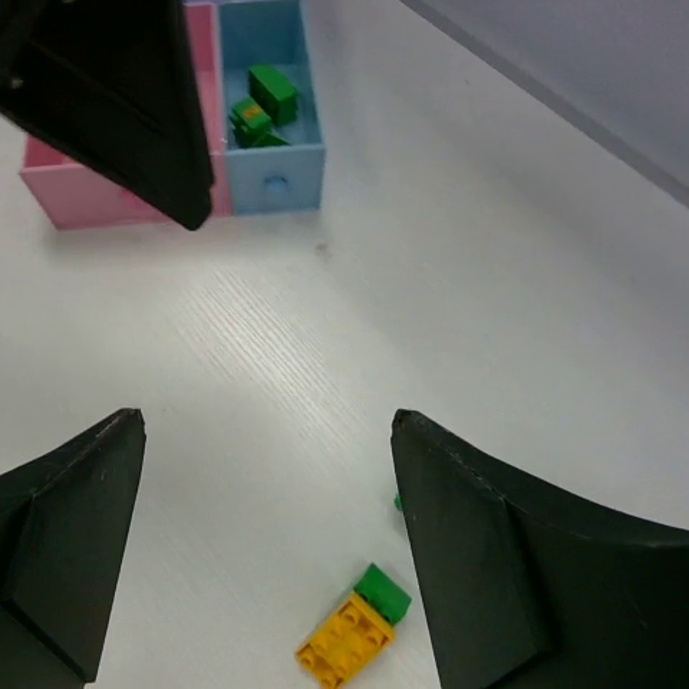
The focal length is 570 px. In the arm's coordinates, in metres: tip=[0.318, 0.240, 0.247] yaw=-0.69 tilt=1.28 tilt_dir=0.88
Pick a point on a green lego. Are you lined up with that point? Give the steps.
Green lego: pixel (376, 589)
Where the gripper would land if it went straight down: (274, 526)
Gap right in the picture: about 0.059 m
Gap up in the picture: about -0.039 m
Picture right, in the arm's axes = (cos(yaw), sin(yaw)) = (cos(-0.69), sin(-0.69)) = (0.771, -0.637)
Picture up, in the arm's axes = (-sin(yaw), cos(yaw)) = (0.637, 0.771)
Move = gap right * picture right + gap up * picture up = 0.059 * (0.771, -0.637) + (-0.039) * (0.637, 0.771) = (0.021, -0.068) m
Target = tip + move = (0.318, 0.240) + (0.021, -0.068) = (0.339, 0.172) m
Distance to move = sqrt(0.021^2 + (-0.068)^2) = 0.071 m
Lined up (within 0.02 m)? 0.071 >= 0.02, so no
